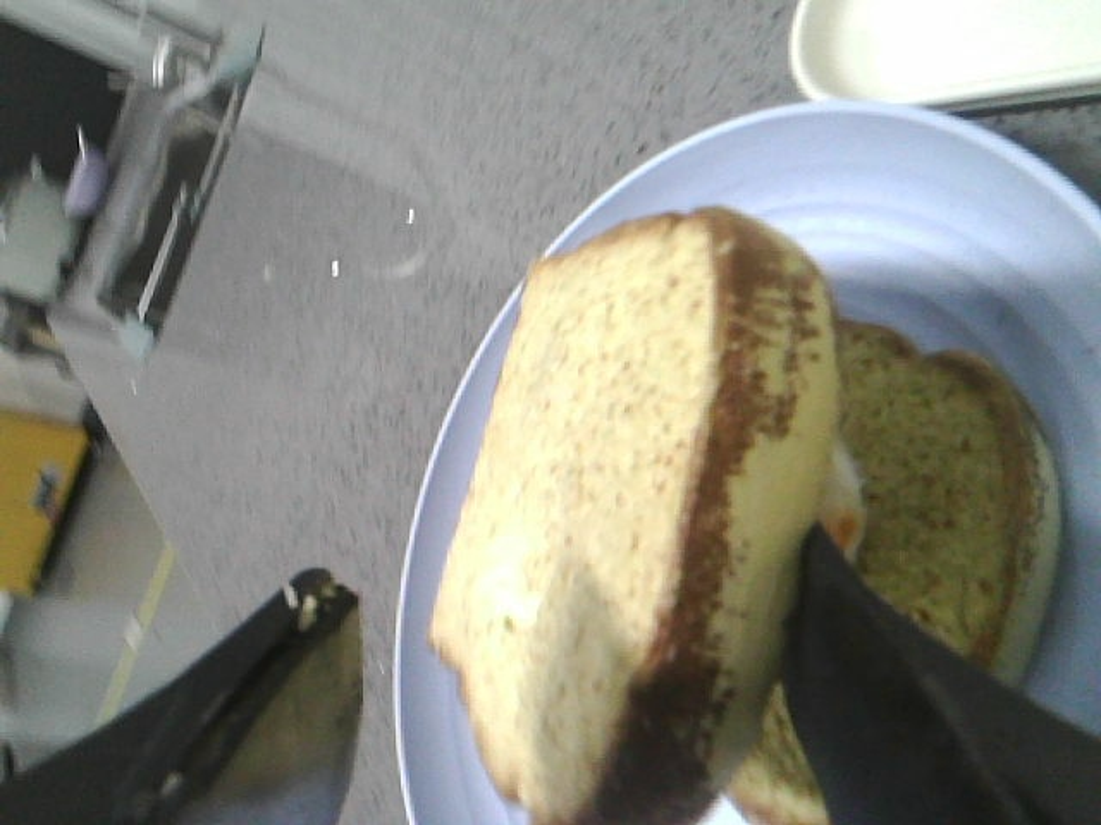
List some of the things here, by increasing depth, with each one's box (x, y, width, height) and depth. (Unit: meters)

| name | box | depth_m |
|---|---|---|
| light blue plate | [394, 103, 707, 722] | 0.182 |
| white plastic tray | [790, 0, 311, 107] | 0.210 |

